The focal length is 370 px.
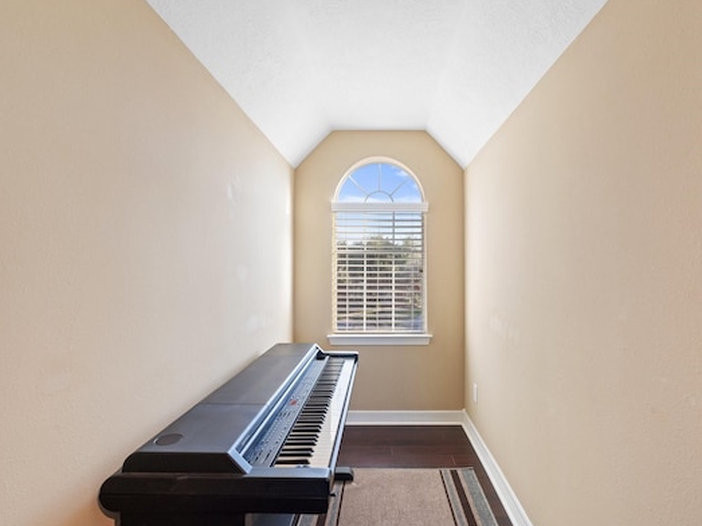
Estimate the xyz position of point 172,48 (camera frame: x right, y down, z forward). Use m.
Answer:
(-0.59, -0.72, 1.29)

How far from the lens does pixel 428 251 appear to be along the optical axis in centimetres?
305

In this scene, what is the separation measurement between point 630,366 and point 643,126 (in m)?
0.65

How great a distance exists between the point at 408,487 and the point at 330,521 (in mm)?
496

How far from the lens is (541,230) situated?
5.06 feet

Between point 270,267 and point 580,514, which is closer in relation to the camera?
point 580,514

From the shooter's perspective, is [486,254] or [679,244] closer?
[679,244]

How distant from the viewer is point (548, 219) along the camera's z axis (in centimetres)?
148

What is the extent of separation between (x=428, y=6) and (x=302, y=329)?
237 centimetres

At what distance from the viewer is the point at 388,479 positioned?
7.42 feet

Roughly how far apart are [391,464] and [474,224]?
5.73 ft

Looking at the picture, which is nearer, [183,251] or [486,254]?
[183,251]

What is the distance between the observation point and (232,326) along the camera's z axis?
1824 millimetres

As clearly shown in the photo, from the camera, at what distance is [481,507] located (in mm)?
1969

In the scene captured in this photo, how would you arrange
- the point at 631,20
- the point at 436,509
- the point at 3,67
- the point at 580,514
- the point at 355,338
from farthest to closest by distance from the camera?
1. the point at 355,338
2. the point at 436,509
3. the point at 580,514
4. the point at 631,20
5. the point at 3,67

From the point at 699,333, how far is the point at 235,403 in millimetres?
1426

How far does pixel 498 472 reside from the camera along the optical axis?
6.92ft

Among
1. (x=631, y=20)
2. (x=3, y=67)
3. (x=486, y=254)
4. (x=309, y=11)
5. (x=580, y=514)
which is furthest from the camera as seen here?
(x=486, y=254)

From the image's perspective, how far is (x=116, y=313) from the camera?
1.03 m

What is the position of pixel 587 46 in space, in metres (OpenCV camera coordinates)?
(0.79, -0.73, 1.17)

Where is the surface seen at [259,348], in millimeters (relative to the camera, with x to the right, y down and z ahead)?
(-522, 495, 2233)

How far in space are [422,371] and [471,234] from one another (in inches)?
46.8

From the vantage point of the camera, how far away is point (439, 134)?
9.38 feet
